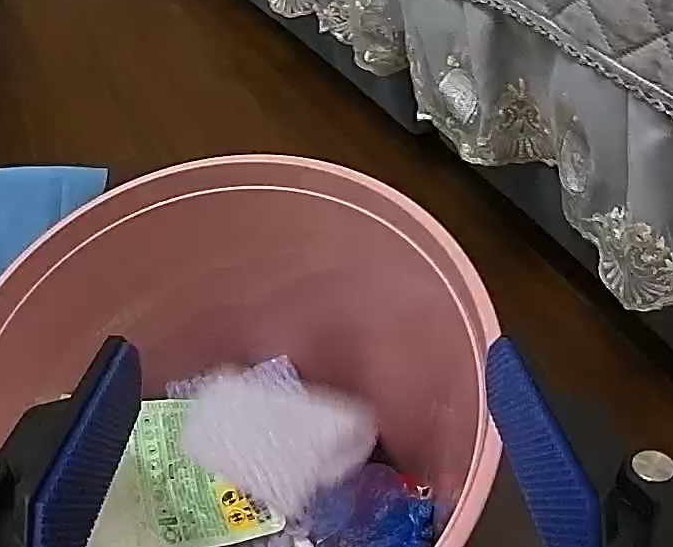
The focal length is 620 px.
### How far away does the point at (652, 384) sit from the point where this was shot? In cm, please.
Maybe 46.8 cm.

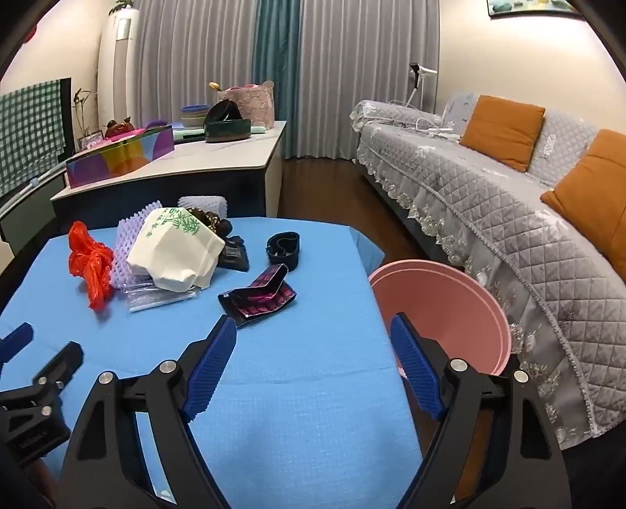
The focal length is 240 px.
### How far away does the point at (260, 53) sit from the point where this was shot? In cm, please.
Maybe 148.4 cm.

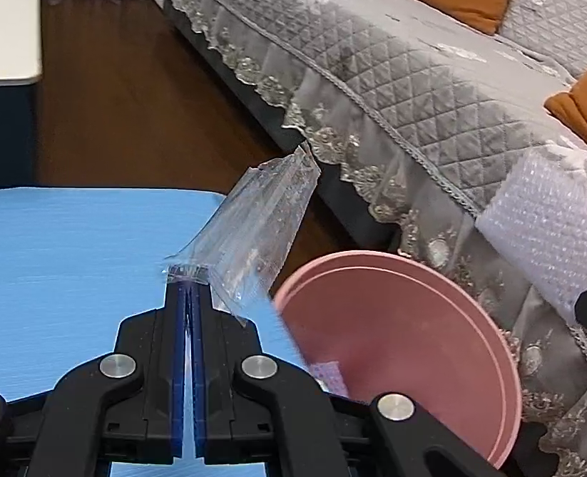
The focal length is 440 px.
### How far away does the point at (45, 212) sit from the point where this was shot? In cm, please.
Maybe 28.4 cm.

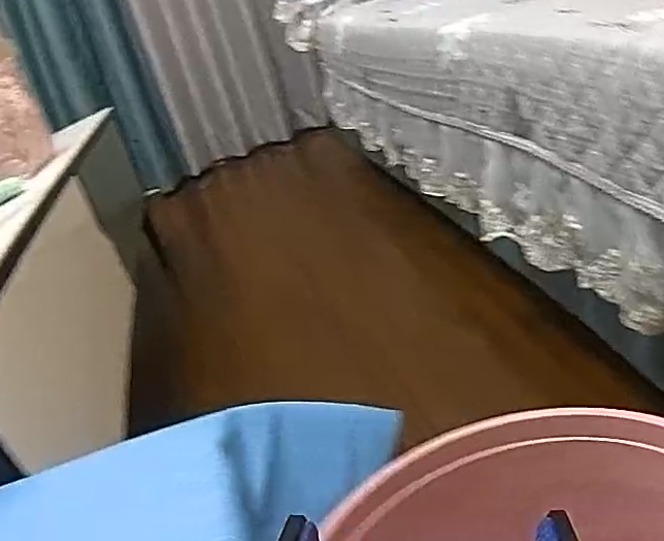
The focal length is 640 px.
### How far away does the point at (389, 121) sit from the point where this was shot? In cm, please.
Maybe 118.8 cm.

